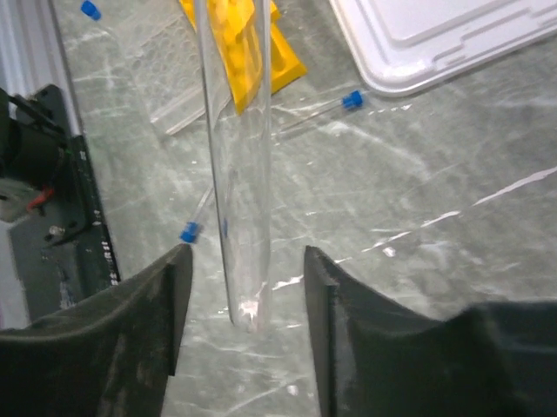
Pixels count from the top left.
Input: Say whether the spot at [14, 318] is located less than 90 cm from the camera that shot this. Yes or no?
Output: Yes.
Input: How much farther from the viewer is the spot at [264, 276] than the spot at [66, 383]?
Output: 28.9 cm.
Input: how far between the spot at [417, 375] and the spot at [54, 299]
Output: 44.4 cm.
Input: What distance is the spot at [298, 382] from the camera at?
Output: 31.9 cm.
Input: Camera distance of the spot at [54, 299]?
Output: 39.9 cm.
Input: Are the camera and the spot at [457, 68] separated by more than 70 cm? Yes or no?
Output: No.
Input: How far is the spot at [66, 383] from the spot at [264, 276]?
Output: 29.2 cm.
